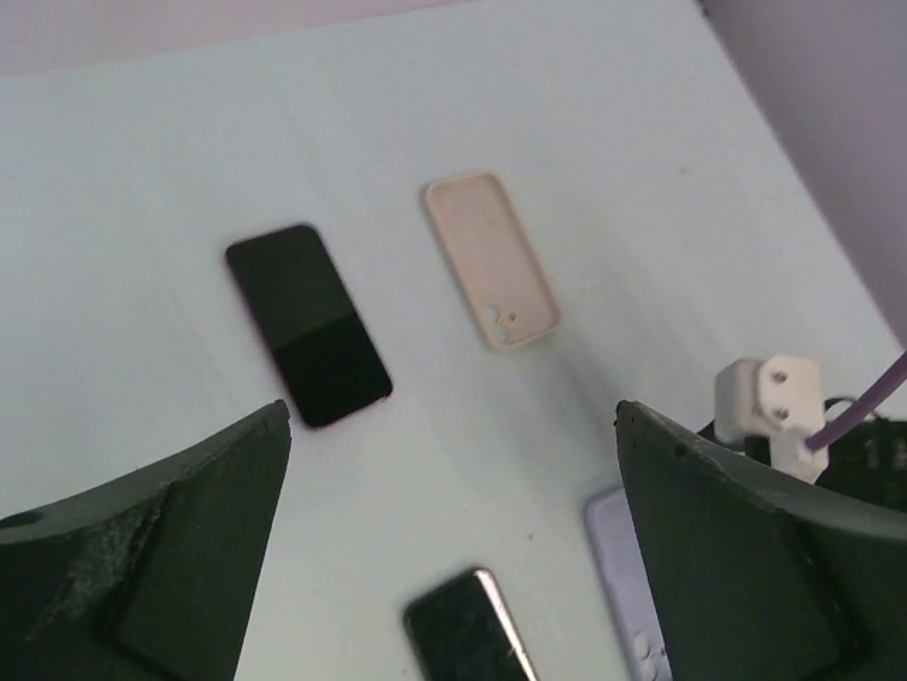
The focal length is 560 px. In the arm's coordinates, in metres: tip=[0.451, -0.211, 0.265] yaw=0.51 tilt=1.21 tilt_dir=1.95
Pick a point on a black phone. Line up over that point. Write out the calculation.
Black phone: pixel (332, 369)
Spot straight below the gripper: (332, 476)
Gap right in the image ≈ -0.005 m
Gap up in the image ≈ 0.073 m
Image right, in the arm's axes = (cos(yaw), sin(yaw)) = (cos(0.51), sin(0.51)) = (0.873, 0.488)
Image up, in the arm's axes = (-sin(yaw), cos(yaw)) = (-0.488, 0.873)
Move = gap right · image right + gap up · image up = -0.005 · (0.873, 0.488) + 0.073 · (-0.488, 0.873) = (-0.040, 0.061) m
Goal = tip + move = (0.451, -0.211) + (-0.040, 0.061) = (0.411, -0.150) m
Distance to move = √((-0.040)² + 0.061²) = 0.073 m
Lined up before the move (within 0.02 m)? 0.073 ≥ 0.02, so no
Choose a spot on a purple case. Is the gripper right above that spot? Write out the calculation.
Purple case: pixel (610, 518)
Spot straight below the gripper: (332, 476)
Gap right in the image ≈ 0.223 m
Gap up in the image ≈ -0.028 m
Image right, in the arm's axes = (cos(yaw), sin(yaw)) = (cos(0.51), sin(0.51)) = (0.873, 0.488)
Image up, in the arm's axes = (-sin(yaw), cos(yaw)) = (-0.488, 0.873)
Move = gap right · image right + gap up · image up = 0.223 · (0.873, 0.488) + (-0.028) · (-0.488, 0.873) = (0.208, 0.084) m
Goal = tip + move = (0.451, -0.211) + (0.208, 0.084) = (0.659, -0.127) m
Distance to move = √(0.208² + 0.084²) = 0.224 m
Lined up (within 0.02 m)? 0.224 ≥ 0.02, so no
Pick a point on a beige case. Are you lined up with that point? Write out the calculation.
Beige case: pixel (505, 284)
Spot straight below the gripper: (332, 476)
Gap right in the image ≈ 0.133 m
Gap up in the image ≈ 0.159 m
Image right, in the arm's axes = (cos(yaw), sin(yaw)) = (cos(0.51), sin(0.51)) = (0.873, 0.488)
Image up, in the arm's axes = (-sin(yaw), cos(yaw)) = (-0.488, 0.873)
Move = gap right · image right + gap up · image up = 0.133 · (0.873, 0.488) + 0.159 · (-0.488, 0.873) = (0.039, 0.204) m
Goal = tip + move = (0.451, -0.211) + (0.039, 0.204) = (0.490, -0.007) m
Distance to move = √(0.039² + 0.204²) = 0.208 m
Lined up (within 0.02 m)? 0.208 ≥ 0.02, so no
